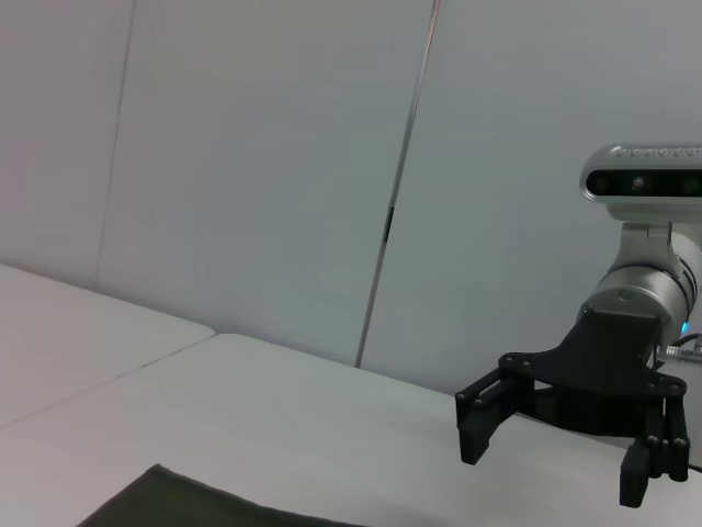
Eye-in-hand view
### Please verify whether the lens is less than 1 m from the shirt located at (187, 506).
Yes

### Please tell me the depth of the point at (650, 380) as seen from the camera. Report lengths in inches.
13.3 in

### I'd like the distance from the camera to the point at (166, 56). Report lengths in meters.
0.826 m

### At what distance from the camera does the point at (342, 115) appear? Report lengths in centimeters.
77.0 cm

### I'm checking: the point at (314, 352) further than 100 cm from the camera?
No

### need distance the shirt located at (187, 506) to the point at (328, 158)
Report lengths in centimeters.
45.9 cm

